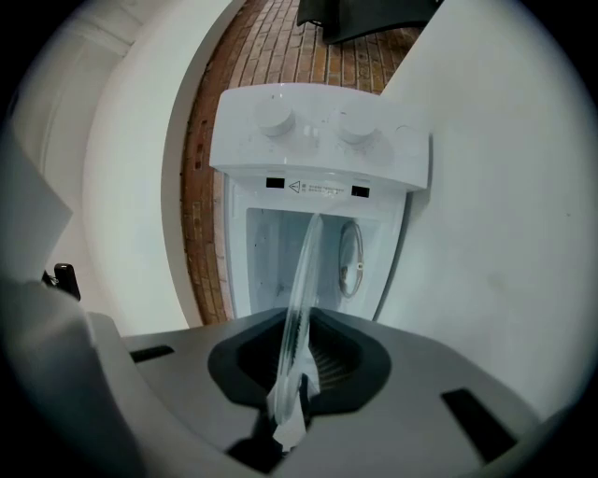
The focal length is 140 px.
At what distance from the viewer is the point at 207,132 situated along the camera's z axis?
43.1 centimetres

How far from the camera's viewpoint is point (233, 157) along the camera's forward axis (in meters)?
0.129

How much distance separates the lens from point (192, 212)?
0.514 m

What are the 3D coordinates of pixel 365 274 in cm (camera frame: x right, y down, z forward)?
(10.4, 5.8, 20.9)

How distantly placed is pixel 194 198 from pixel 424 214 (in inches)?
28.01

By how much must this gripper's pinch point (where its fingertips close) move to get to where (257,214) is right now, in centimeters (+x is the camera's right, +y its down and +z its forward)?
(-5.7, -8.7, 9.4)

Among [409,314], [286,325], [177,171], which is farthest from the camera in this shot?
[177,171]

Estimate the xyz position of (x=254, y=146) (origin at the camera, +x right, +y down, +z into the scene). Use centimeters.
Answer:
(-4.7, -9.4, 12.7)

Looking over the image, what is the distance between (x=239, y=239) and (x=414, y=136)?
9.67 inches

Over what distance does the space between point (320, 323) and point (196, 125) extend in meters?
0.781

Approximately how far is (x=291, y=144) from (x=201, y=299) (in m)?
0.825

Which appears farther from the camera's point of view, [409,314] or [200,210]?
[200,210]

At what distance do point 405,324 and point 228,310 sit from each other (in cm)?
73.6

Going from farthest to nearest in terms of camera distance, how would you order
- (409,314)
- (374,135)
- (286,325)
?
(409,314) > (374,135) > (286,325)

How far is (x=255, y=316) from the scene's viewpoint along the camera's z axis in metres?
0.085

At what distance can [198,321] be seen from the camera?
59.1cm

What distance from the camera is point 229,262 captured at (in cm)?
18.3

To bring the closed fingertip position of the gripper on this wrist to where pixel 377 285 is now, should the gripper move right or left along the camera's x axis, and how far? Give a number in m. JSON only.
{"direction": "right", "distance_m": 0.127}

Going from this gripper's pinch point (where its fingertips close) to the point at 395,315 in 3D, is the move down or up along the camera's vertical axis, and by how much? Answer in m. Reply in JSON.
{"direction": "down", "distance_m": 0.066}

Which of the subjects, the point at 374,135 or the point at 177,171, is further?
the point at 177,171

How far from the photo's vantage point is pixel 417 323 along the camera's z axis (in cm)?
12.9

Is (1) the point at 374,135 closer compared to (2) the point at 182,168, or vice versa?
(1) the point at 374,135

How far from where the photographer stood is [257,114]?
0.100 metres

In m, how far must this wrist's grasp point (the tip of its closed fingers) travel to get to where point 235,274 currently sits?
0.118

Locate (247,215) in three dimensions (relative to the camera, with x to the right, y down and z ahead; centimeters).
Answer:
(-6.9, -2.9, 17.3)

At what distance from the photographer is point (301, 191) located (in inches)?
6.44
